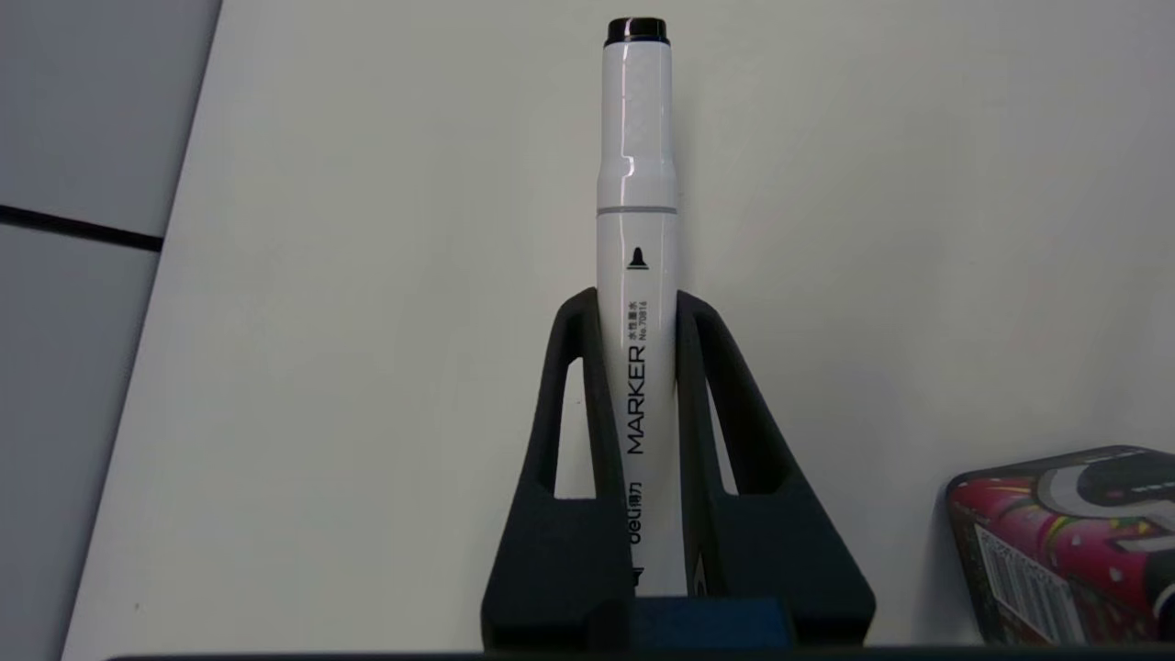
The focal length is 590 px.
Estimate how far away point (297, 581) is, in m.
0.18
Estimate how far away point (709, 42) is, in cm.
15.6
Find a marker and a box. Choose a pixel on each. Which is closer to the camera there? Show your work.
Marker: at (636, 230), depth ~ 11.7 cm
Box: at (1070, 550), depth ~ 9.0 cm
Depths: 9.0 < 11.7
Answer: box
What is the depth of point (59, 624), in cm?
19.6
